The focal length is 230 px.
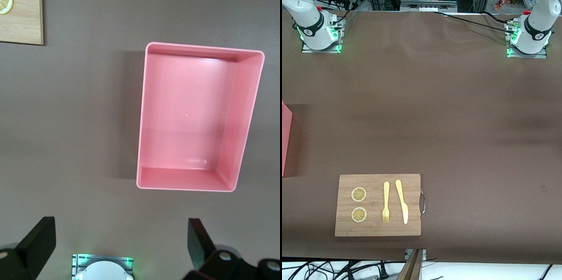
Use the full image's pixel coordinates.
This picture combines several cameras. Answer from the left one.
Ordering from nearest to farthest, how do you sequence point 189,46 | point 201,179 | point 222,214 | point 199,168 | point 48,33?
1. point 189,46
2. point 48,33
3. point 201,179
4. point 199,168
5. point 222,214

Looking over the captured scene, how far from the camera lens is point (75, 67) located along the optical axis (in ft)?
1.763

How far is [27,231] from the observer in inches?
26.62

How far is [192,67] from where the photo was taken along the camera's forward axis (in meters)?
0.546

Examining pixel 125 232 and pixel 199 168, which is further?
pixel 125 232

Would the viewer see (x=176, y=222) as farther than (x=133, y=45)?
Yes

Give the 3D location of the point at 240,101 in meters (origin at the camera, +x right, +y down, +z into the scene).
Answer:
(0.235, -0.089, 0.526)

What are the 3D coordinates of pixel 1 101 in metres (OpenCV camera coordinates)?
(-0.344, -0.096, 0.555)

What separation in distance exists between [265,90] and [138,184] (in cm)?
39.7

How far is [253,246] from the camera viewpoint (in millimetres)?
723

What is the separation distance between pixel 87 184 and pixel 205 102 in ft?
1.270

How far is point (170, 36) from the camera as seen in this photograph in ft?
1.718

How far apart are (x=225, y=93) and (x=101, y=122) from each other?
1.050 feet

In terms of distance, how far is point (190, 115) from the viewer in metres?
0.582

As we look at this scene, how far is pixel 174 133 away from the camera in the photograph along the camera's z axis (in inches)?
23.44

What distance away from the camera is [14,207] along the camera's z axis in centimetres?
64.8

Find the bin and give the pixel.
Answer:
[143, 117]

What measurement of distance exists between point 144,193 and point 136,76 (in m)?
0.323
